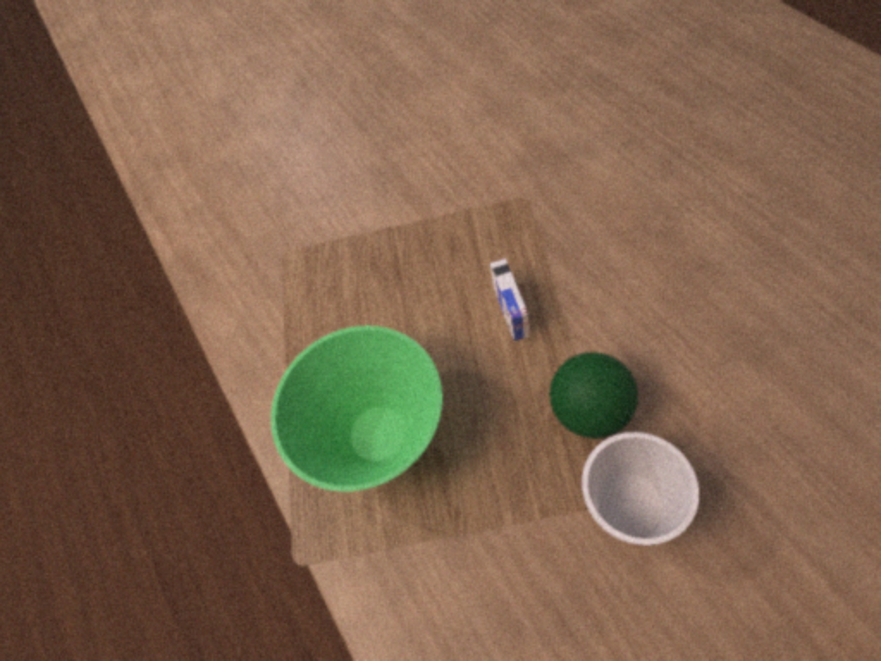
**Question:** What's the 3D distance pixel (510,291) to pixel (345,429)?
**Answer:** ~20 cm

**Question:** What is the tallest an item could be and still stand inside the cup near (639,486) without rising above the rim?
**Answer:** ~6 cm

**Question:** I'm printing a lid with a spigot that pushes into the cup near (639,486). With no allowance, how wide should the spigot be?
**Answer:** ~7 cm

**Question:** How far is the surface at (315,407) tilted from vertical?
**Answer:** ~29°

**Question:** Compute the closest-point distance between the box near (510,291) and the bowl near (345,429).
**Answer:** ~9 cm

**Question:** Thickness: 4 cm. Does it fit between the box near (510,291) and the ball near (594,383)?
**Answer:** Yes

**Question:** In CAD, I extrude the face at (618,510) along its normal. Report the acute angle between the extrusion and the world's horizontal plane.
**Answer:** ~90°

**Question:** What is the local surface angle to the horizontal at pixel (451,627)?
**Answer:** ~0°

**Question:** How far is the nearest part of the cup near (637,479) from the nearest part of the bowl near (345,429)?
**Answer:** ~11 cm

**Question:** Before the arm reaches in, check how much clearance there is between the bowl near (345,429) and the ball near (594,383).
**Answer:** ~9 cm

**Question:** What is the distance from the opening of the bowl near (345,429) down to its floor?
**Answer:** ~7 cm

